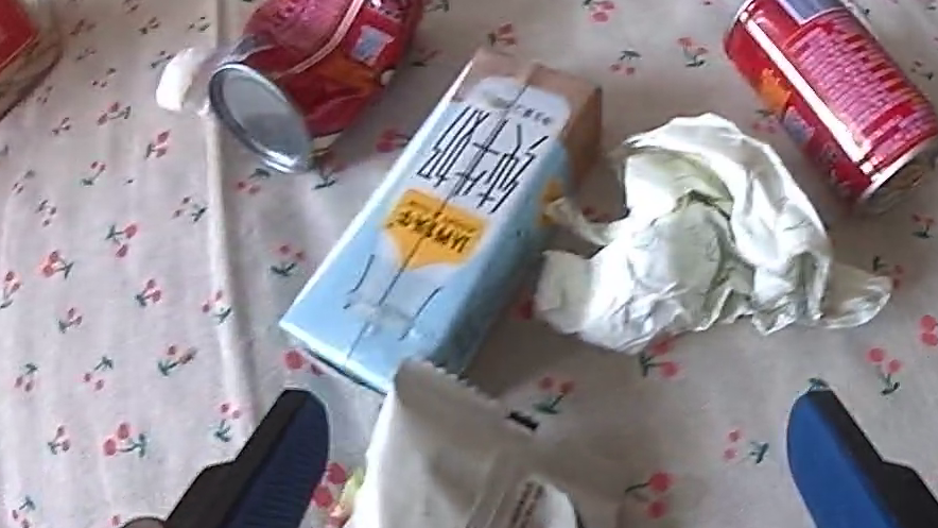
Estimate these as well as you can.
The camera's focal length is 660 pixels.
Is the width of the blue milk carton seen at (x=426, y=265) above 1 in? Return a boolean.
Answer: true
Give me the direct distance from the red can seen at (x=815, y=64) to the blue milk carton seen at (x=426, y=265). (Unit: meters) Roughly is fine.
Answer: 0.15 m
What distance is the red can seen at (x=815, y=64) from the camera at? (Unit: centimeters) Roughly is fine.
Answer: 21 cm
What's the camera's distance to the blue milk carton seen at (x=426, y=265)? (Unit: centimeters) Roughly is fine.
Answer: 18 cm
